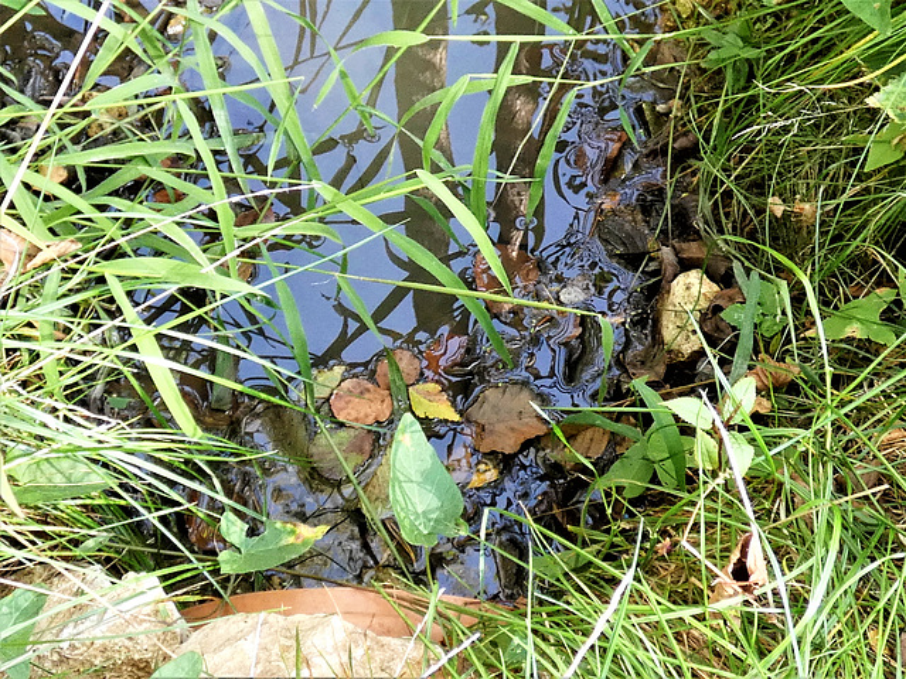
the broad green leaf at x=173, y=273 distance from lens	476 mm
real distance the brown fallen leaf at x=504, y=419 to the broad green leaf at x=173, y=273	227 mm
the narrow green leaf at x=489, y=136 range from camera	521 mm
